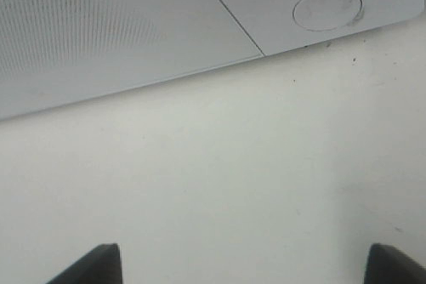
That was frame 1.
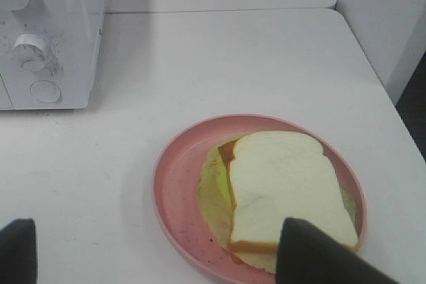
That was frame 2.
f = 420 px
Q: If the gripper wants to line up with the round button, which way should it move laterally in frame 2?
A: Left
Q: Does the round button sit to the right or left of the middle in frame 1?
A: Right
